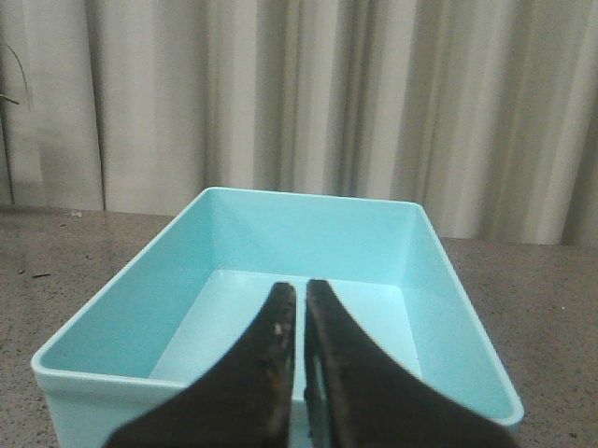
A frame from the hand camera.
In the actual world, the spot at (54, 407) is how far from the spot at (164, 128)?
472 mm
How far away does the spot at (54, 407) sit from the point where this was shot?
232 mm
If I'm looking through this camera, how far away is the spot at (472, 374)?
266 mm
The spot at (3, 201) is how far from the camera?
704 mm
